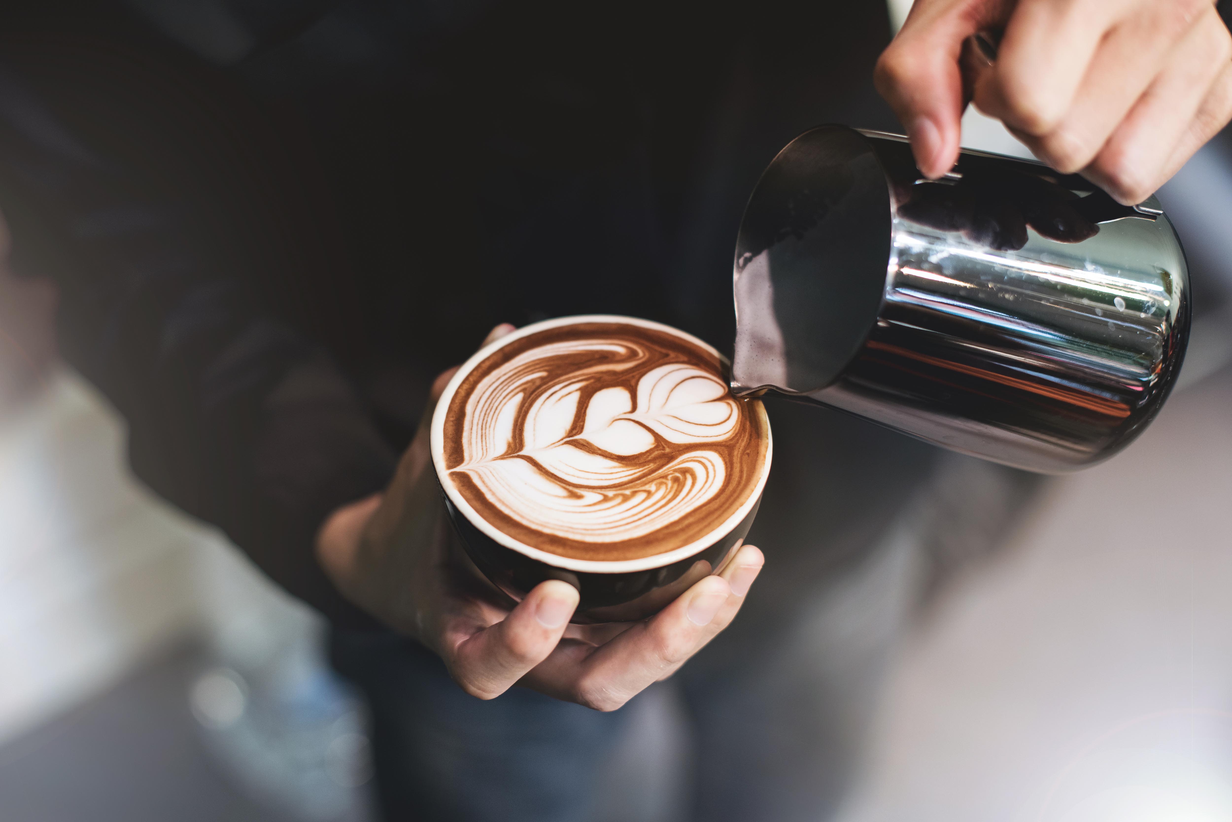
How wide is the ceramic coffee cup @ (596, 574) from the gripper's point of view? In millimetres, please.
89 millimeters
Check whether the width of the metal milk pitcher @ (957, 299) is under 60 millimeters.
no
Along its longest axis, how long is the metal milk pitcher @ (957, 299)? In millimetres, please.
125 millimeters
Looking at this photo, what's the depth of the ceramic coffee cup @ (596, 574)? In millimetres, please.
219 millimeters
Tell me the distance from the camera to the metal milk pitcher @ (957, 299). In millimetres, please.
214 millimeters
